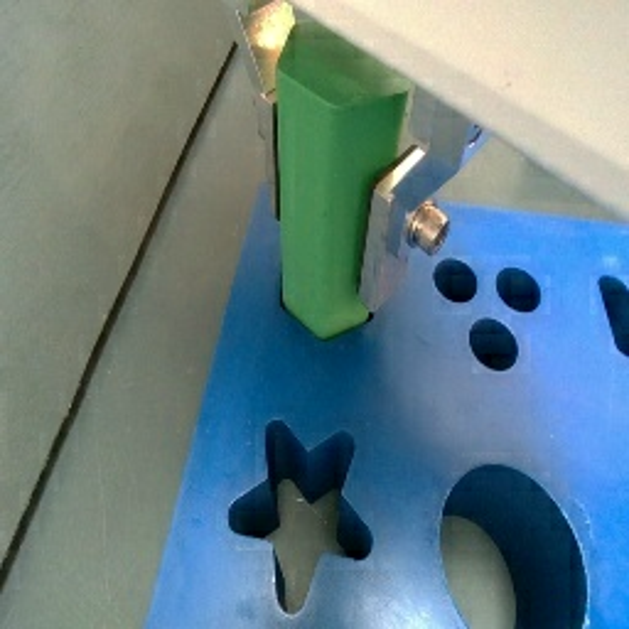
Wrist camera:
How far into the scene is the point at (475, 563), counting from the camera (cm)? Number only.
Answer: 15.9
how far is the point at (40, 401) from the point at (305, 173) in real life
[cm] Number only.
Answer: 15.7
Is it the point at (158, 342) or the point at (399, 187) that's farther from the camera?
Answer: point at (158, 342)
Depth reading at the point at (448, 568) (cm)? Number only.
Answer: 15.8
What's the camera's distance to the point at (320, 94) (cm)? Number only.
Answer: 10.6
Tell me the distance from the camera to the point at (305, 173). [cm] Number only.
Answer: 12.2
